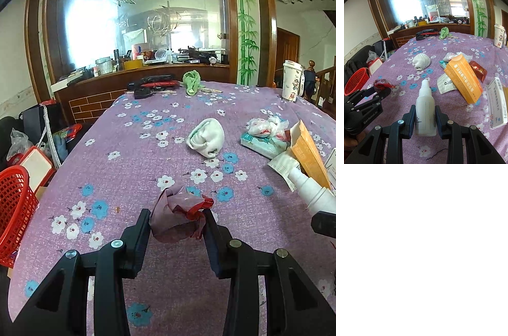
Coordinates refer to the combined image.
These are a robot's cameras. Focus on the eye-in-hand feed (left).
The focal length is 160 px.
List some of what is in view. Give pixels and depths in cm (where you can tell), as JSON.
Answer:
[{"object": "counter", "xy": [130, 155], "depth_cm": 25.7}, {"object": "bottle", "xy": [316, 191]}, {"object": "crumpled red wrapper", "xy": [177, 217], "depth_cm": 8.8}]

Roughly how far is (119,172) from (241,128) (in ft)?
0.838

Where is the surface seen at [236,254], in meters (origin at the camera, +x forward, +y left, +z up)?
(0.066, -0.034, -0.043)

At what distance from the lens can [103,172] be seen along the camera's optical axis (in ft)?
0.754

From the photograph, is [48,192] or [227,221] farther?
[48,192]

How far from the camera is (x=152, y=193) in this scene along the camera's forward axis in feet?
0.636

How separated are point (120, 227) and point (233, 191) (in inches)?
5.46

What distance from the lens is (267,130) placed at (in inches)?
8.91

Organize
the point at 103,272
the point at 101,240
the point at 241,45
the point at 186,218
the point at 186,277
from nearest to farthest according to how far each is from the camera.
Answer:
1. the point at 103,272
2. the point at 186,218
3. the point at 186,277
4. the point at 101,240
5. the point at 241,45

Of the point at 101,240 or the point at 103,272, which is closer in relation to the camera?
the point at 103,272

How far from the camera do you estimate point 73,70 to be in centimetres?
89.4

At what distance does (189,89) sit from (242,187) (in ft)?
1.448

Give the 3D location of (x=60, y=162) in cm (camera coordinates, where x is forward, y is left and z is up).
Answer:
(73.0, 59.2, 3.4)

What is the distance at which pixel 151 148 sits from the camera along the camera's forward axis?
0.872ft

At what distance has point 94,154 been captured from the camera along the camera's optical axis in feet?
0.884

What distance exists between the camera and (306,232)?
0.121 meters

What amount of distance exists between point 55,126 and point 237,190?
123.8 cm

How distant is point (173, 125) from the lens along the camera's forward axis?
12.83 inches
